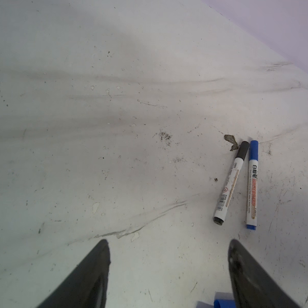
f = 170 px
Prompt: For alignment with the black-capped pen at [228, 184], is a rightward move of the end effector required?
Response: Yes.

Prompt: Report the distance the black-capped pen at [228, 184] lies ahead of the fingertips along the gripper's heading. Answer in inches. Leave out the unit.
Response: 5.9

